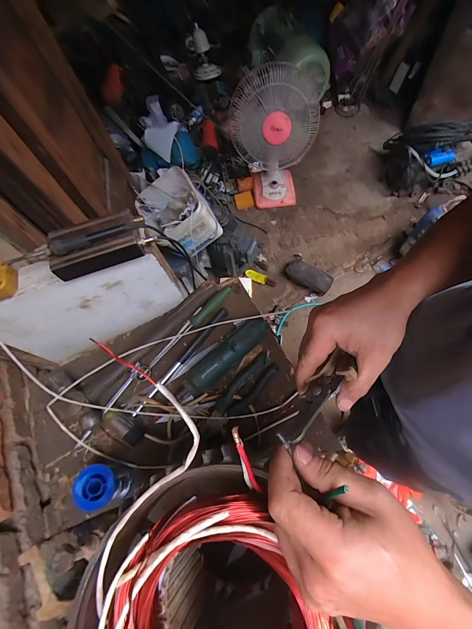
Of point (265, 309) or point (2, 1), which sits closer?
point (2, 1)

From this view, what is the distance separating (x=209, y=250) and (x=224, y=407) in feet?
3.091

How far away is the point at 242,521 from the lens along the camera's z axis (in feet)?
0.726

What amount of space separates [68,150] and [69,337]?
0.611 metres

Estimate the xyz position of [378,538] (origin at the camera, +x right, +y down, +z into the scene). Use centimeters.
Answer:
(8.6, 13.4, 15.2)

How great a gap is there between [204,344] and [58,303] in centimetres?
28.7

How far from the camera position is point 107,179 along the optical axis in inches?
46.41

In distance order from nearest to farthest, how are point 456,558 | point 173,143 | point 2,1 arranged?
point 2,1
point 456,558
point 173,143

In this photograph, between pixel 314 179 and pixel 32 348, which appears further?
pixel 314 179

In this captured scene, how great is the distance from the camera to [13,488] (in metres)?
0.673

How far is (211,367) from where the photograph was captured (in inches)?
20.04

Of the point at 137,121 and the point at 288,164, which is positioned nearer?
the point at 288,164

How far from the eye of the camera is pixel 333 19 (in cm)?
171.7

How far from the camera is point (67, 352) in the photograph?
0.730m

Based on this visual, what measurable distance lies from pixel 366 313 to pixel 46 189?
2.908 ft

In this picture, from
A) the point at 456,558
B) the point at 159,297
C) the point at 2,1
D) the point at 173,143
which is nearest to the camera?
the point at 159,297

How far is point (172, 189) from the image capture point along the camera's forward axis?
1.132m

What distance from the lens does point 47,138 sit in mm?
838

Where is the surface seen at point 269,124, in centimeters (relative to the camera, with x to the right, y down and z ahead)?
(16.3, -82.0, 125.9)

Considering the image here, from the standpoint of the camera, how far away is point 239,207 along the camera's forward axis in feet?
5.668

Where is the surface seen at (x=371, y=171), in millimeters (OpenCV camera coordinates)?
(803, -826, 1596)

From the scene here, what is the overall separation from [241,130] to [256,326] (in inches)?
47.70
